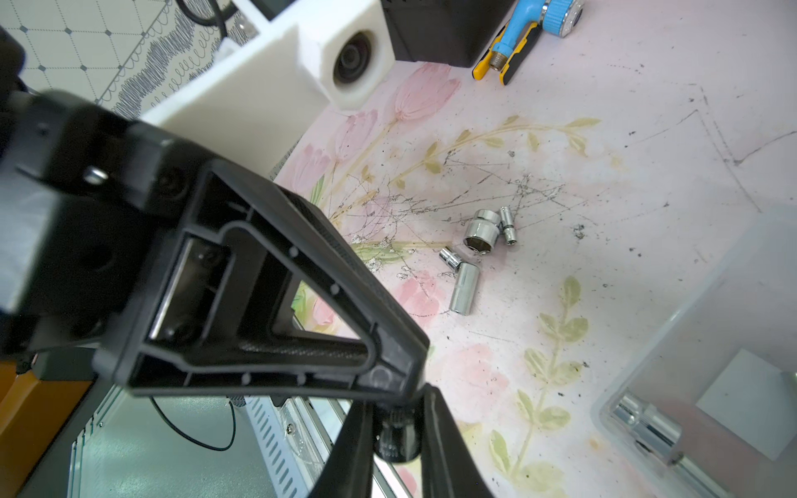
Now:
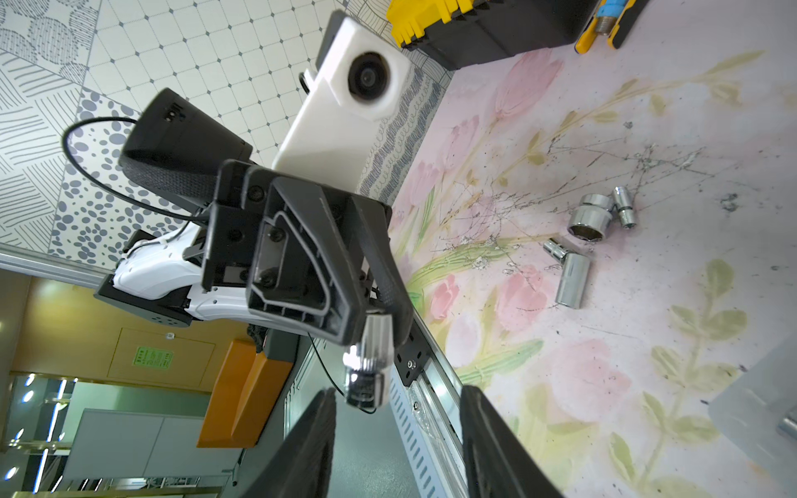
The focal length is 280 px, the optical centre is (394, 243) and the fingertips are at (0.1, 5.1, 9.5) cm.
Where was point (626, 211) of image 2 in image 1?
[509, 229]
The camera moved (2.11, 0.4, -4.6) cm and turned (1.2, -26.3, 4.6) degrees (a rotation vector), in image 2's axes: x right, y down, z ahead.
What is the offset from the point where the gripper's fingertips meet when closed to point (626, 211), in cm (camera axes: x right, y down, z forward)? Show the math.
In image 1: (509, 229)
Lens distortion: small
With the camera's turn undone = (509, 229) rotated by (-1.2, 26.3, -4.6) degrees = (709, 211)
Disparity in x = 709 - 626 = 83 px
Pixels from centre = 709 - 394 = 315 px
Depth = (focal length * move right - pixels from centre * move ahead) / disparity = (280 * 2.11 - 315 * (-4.6)) / 83 = (590.8 - (-1449)) / 83 = 2039.8 / 83 = 24.6 cm
Right of the camera: about 20.5 cm
Down from the camera: about -2.6 cm
Offset = (right, down, depth) - fingertips = (20.5, -2.6, 24.6) - (0.1, 5.1, 9.5) = (20.4, -7.7, 15.1) cm
Is that point where the fingertips would close? no
